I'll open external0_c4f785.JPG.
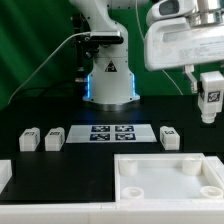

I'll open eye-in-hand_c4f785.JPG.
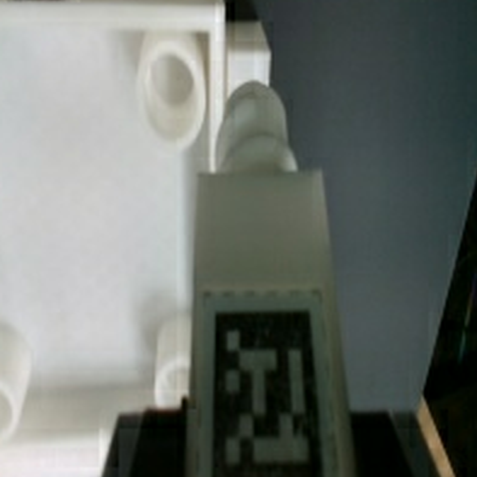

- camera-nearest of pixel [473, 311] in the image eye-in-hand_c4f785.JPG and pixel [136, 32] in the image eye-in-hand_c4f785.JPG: Pixel [136, 32] in the image eye-in-hand_c4f785.JPG
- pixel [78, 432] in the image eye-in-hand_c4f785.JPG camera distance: 24.7 cm
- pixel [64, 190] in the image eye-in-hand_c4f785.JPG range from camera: 21.9 cm
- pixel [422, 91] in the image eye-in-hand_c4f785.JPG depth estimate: 23.0 cm
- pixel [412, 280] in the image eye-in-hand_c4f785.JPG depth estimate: 27.8 cm
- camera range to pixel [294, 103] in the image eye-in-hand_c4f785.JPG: 22.3 cm
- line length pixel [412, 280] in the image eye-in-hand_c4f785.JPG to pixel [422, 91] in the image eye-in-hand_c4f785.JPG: 8.3 cm
